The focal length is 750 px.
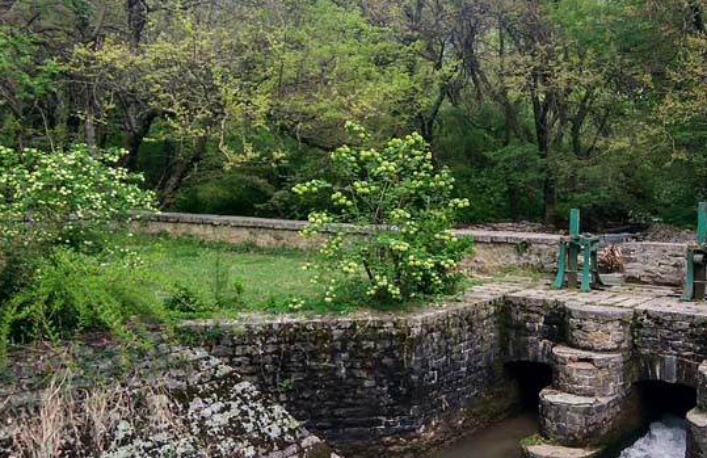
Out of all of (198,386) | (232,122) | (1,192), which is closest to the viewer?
(198,386)

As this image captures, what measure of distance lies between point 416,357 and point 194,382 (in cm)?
248

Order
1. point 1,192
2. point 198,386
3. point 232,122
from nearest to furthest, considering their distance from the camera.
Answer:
point 198,386 → point 1,192 → point 232,122

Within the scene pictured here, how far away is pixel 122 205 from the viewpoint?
8.99 metres

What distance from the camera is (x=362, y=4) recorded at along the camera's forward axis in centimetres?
1811

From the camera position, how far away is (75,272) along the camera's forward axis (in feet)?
24.9

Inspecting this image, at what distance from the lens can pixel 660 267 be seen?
10.8 metres

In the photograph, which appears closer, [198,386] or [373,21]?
[198,386]

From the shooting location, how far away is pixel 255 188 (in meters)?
17.6

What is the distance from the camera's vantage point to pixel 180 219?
1568 cm

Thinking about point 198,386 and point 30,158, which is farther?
point 30,158

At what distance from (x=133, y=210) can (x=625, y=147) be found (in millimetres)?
10649

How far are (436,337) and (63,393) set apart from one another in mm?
4051

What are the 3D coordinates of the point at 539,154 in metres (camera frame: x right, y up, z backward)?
(4.44, 1.78, -17.51)

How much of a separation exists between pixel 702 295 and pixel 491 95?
32.5 feet

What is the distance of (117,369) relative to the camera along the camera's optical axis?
24.6ft

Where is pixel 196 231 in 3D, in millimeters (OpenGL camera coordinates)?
(-3130, -47, -15314)

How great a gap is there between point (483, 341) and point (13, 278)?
5.48 meters

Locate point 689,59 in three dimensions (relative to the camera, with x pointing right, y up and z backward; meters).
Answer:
(6.75, 3.40, -14.52)

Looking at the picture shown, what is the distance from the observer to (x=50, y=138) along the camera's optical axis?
15720 mm

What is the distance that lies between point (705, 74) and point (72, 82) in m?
12.5

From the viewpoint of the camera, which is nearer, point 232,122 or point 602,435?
point 602,435

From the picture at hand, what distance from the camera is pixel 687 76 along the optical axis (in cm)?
1441
